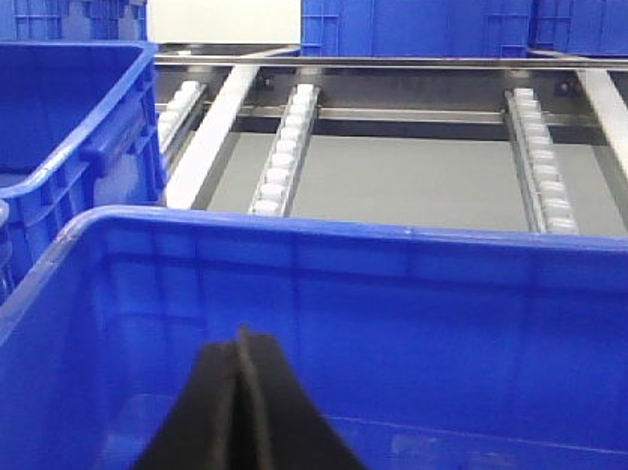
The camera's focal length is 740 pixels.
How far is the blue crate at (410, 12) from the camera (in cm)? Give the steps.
Physical size ≈ 42.1 cm
Edge pixels: (302, 13), (529, 13)
Apparent size = 529 - 302 = 227 px
Depth = focal length × physical size / apparent size = 740 × 42.1 / 227 = 137.2 cm
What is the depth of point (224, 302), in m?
0.497
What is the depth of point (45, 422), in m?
0.432
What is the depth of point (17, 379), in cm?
39.8
